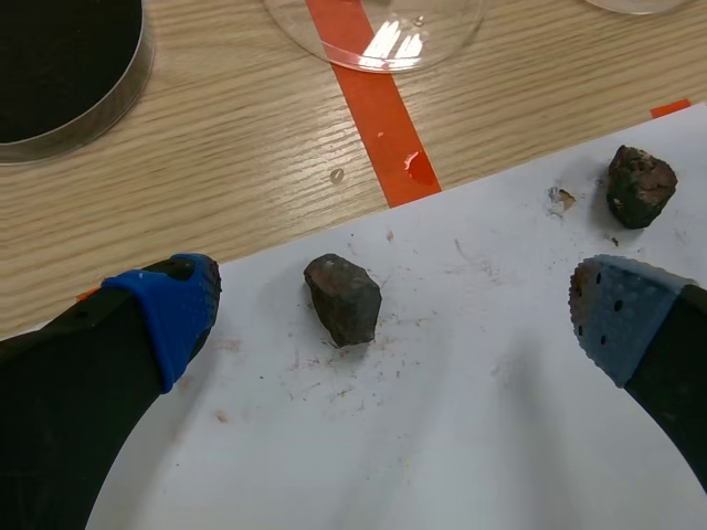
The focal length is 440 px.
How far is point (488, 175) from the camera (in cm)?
15.6
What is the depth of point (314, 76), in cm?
15.6
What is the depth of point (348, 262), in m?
0.135
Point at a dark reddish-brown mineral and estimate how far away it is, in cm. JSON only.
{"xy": [347, 298], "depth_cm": 11.8}
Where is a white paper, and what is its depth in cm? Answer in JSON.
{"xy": [472, 420], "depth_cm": 13.8}
